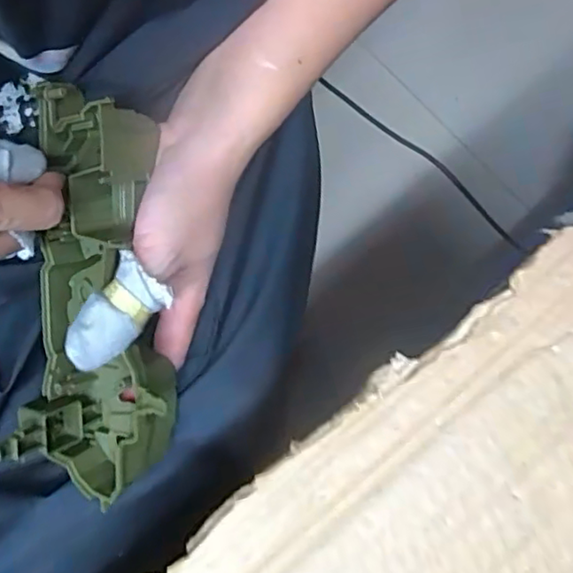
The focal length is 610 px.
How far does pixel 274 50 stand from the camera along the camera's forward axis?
0.268 m

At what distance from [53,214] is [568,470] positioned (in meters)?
0.209

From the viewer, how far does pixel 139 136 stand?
10.53 inches

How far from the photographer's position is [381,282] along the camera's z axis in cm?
103.9

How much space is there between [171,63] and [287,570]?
0.214m

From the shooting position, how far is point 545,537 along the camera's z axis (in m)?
0.222

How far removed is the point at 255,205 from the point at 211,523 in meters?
0.172

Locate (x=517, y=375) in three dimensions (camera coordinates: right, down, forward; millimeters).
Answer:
(76, 26, 230)

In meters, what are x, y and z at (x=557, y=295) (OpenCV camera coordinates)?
(0.093, -0.001, 0.235)

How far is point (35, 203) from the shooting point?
0.239 meters

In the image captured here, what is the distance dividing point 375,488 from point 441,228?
0.812 meters

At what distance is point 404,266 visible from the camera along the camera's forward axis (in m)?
1.022

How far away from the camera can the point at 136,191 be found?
0.278 m

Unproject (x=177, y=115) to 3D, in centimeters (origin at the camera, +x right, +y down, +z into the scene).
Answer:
(-5.3, -8.3, 27.6)

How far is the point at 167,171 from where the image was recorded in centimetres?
26.1

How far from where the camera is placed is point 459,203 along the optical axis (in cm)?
96.5
